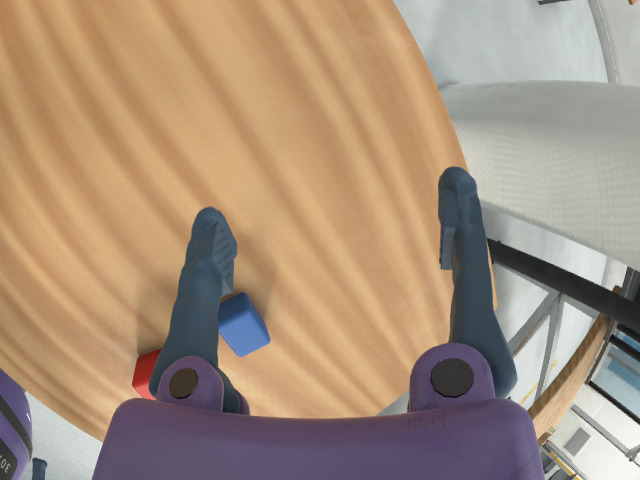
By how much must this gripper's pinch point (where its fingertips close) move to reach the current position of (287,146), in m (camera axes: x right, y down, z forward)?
(-0.035, -0.072, 0.122)

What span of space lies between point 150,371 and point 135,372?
0.02 meters

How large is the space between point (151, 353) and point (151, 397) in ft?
0.17

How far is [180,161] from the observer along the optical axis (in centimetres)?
22.7

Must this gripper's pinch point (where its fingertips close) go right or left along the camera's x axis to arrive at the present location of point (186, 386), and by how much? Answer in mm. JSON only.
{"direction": "left", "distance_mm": 38}

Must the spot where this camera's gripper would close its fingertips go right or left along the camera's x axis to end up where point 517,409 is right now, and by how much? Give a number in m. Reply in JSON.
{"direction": "right", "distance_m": 0.027}

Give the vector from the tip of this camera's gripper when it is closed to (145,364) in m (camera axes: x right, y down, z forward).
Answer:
(-0.192, 0.148, 0.116)

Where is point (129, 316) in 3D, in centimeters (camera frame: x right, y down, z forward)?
(-20.1, 8.1, 25.2)

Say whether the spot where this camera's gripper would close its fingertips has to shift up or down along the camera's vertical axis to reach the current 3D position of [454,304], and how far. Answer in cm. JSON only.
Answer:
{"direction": "down", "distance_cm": 3.2}

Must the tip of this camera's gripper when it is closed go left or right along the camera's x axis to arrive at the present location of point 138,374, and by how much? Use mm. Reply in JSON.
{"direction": "left", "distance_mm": 195}

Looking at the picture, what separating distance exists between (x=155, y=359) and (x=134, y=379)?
0.03 m

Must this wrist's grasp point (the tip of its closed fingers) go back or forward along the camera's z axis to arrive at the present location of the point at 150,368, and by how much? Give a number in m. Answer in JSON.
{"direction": "forward", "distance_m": 0.110}

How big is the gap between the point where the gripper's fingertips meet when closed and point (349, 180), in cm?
16.4

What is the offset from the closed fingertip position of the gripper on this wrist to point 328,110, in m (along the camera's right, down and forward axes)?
(0.004, -0.110, 0.123)

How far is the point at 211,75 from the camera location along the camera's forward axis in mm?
210

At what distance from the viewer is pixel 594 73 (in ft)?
5.12

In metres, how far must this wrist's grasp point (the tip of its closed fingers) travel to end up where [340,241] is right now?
0.18

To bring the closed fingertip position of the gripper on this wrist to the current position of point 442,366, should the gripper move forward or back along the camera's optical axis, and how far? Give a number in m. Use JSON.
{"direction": "back", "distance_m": 0.082}

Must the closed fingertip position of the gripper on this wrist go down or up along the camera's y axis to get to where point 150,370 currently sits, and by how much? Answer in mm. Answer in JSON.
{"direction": "down", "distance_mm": 149}

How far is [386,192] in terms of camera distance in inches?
12.20
